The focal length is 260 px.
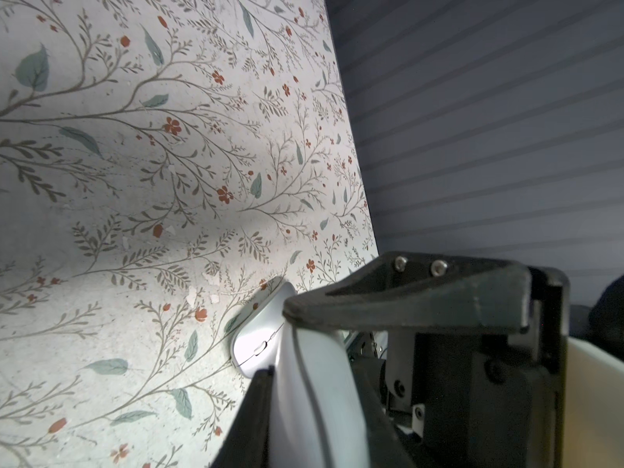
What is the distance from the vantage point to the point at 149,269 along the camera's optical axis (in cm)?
20.9

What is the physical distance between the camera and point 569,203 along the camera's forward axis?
1.552 feet

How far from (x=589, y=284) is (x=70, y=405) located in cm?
72.7

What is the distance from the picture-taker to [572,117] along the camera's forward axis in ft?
1.474

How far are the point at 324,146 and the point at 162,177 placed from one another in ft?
0.993

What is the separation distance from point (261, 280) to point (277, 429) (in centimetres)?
24.1

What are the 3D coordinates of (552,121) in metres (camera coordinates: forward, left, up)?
(0.463, -0.416, 0.184)

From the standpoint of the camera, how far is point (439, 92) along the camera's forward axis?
0.541m

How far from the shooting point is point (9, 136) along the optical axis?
0.509ft

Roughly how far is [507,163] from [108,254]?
2.058 ft

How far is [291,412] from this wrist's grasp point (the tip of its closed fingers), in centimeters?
2.7

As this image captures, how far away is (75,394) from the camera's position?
0.164 metres

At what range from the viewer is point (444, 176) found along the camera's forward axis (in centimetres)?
56.9

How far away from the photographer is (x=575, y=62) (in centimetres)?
43.5

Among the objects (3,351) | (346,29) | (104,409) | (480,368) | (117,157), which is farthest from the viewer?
(346,29)

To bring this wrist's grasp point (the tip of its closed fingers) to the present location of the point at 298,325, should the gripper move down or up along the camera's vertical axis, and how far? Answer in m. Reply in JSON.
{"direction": "up", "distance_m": 0.022}

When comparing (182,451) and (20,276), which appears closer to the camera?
(20,276)

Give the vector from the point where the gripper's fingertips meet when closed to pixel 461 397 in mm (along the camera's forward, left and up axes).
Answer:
(16, -64, -14)

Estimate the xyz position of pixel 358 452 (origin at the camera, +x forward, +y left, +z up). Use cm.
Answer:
(6.1, -1.1, -4.7)

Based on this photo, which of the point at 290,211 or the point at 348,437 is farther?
the point at 290,211

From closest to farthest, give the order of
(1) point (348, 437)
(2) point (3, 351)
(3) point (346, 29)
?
(1) point (348, 437) → (2) point (3, 351) → (3) point (346, 29)

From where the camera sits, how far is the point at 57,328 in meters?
0.161

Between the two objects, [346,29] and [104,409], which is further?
[346,29]

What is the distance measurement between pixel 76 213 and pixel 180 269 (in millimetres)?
81

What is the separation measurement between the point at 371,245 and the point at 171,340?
17.14 inches

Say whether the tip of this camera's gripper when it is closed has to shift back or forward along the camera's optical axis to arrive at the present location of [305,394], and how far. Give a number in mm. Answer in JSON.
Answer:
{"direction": "back", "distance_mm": 25}

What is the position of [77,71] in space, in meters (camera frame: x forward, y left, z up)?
(0.187, 0.171, 0.110)
